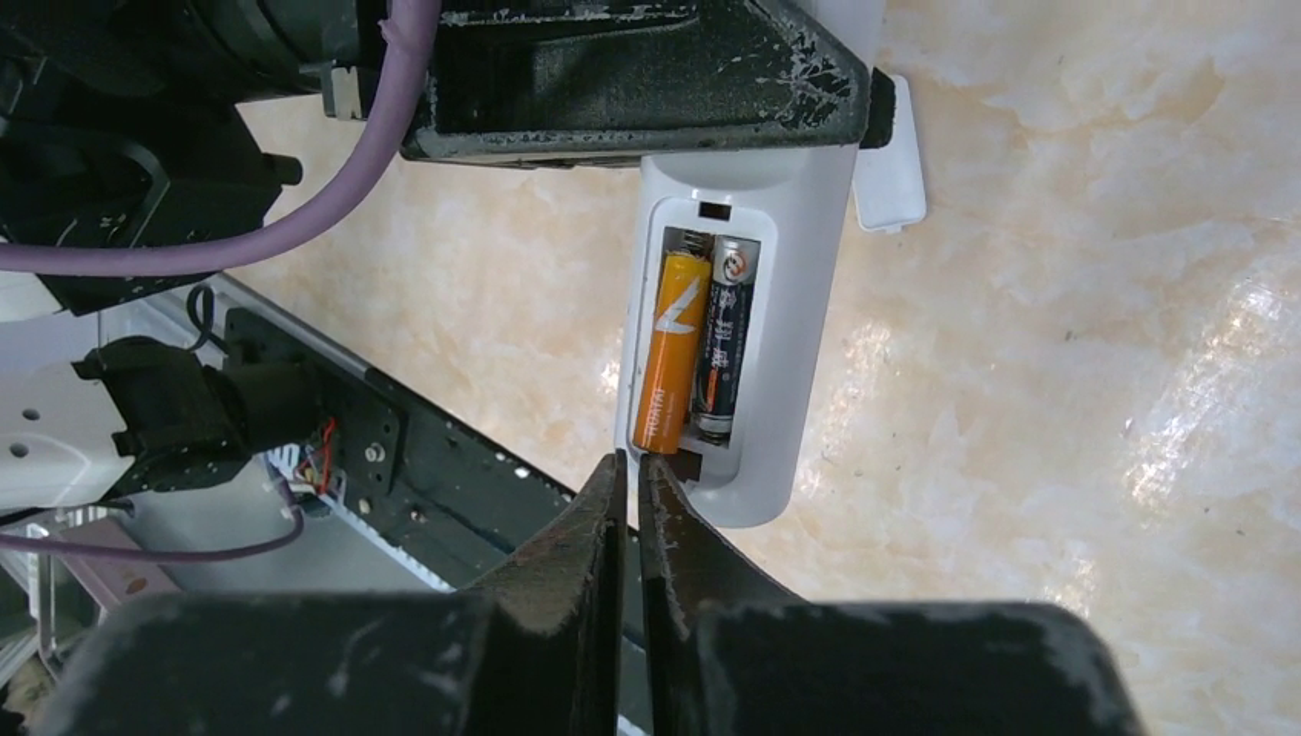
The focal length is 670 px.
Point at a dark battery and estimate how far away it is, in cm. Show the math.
Location: (734, 252)
Edges: (710, 440), (738, 239)
Size in the image = √((738 - 710)² + (440 - 239)²) = 203 px
True size ≈ 4.3 cm
Distance from the camera = focal length × true size / size in the image = 670 × 4.3 / 203 = 14.2 cm
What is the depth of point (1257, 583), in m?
0.25
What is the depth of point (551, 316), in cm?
37.9
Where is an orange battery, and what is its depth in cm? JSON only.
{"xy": [685, 284], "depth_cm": 13.7}
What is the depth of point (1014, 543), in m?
0.28
